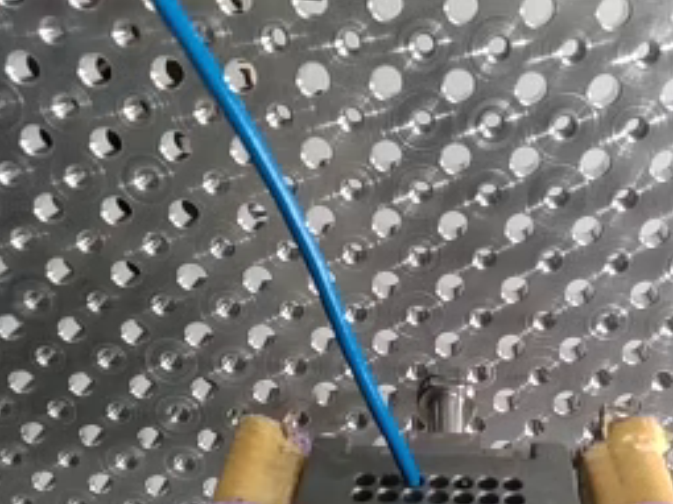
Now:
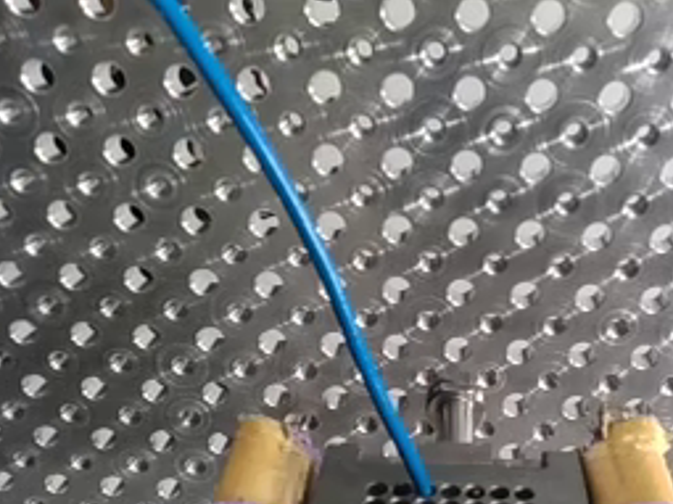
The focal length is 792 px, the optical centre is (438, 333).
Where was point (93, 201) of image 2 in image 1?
[80, 194]
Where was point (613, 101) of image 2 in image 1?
[602, 94]
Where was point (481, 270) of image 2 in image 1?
[470, 264]
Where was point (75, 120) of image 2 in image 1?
[60, 112]
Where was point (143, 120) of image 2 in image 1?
[130, 112]
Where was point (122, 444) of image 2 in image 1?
[110, 441]
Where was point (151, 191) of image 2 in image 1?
[138, 183]
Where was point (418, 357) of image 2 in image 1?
[408, 352]
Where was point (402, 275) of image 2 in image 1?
[391, 270]
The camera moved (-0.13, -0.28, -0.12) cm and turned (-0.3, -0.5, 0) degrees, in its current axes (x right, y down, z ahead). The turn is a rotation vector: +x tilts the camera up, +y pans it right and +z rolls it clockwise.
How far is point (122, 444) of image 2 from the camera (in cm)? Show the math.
Same point in image 1: (110, 441)
Lens distortion: small
Without the rotation = (110, 441) rotated by (0.3, 0.5, 0) degrees = (118, 436)
Shift in y = 436 - 444 = -8 px, too small to triangulate
Depth by eye ≈ 27.6 cm
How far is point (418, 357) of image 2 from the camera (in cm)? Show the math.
Same point in image 1: (408, 352)
Lens distortion: small
Without the rotation = (408, 352) rotated by (0.3, 0.5, 0) degrees = (415, 348)
Shift in y = 348 - 357 = -9 px, too small to triangulate
Depth by eye ≈ 25.8 cm
